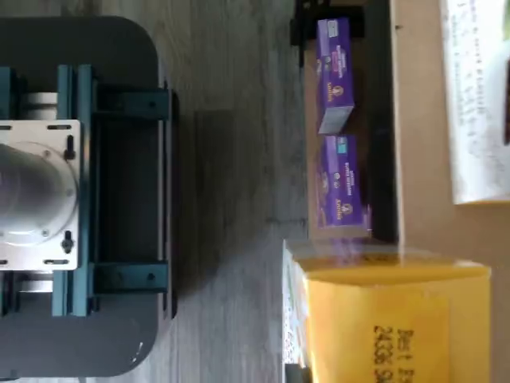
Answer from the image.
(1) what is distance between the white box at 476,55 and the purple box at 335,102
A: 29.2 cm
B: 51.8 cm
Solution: B: 51.8 cm
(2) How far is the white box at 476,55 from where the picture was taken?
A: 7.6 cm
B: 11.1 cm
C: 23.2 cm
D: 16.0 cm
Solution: C: 23.2 cm
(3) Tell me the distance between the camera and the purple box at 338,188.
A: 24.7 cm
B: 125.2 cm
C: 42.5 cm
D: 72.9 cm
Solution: D: 72.9 cm
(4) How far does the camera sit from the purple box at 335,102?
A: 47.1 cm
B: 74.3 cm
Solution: B: 74.3 cm
